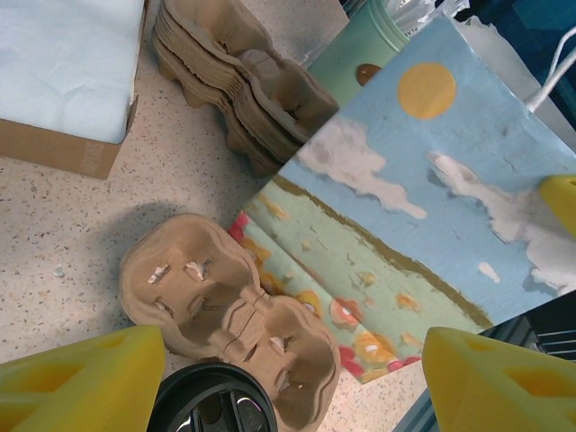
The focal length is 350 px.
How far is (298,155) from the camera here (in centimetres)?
24.7

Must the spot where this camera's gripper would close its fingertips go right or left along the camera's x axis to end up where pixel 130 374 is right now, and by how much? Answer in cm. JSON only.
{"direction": "left", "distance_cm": 3.6}

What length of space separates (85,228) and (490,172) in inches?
11.84

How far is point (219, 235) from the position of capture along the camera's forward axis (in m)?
0.312

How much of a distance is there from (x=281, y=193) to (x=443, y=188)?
0.118m

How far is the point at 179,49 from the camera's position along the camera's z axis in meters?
0.325

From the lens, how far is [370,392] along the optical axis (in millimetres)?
392

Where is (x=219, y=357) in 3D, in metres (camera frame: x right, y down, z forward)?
(-0.053, 0.110, 0.270)

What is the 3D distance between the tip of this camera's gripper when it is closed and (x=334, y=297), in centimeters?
23.5

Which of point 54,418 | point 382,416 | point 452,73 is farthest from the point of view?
point 382,416

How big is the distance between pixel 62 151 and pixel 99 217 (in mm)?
60

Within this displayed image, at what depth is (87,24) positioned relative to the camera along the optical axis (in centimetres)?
31.3

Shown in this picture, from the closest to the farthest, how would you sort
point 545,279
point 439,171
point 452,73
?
point 452,73
point 439,171
point 545,279

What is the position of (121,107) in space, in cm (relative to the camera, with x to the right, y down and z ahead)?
(-14.3, -9.2, 29.7)

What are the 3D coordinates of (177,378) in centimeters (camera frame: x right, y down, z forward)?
(-6.3, 9.3, 19.9)

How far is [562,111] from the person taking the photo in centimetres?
58.5

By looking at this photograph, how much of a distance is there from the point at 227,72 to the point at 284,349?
0.275 metres

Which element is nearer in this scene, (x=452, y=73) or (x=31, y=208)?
(x=452, y=73)

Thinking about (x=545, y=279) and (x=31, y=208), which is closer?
(x=545, y=279)

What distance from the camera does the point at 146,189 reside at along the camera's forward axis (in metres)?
0.332

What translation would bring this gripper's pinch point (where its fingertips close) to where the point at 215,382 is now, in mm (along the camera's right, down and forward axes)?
(-42, 60, 104)

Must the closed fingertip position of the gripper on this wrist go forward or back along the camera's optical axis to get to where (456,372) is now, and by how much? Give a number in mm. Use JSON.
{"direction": "back", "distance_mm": 18}

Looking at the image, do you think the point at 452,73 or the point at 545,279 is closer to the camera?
the point at 452,73

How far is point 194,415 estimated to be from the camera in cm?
18.5

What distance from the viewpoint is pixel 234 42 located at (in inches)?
15.40

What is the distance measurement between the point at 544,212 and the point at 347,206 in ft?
0.405

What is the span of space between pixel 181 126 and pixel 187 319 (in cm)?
20.7
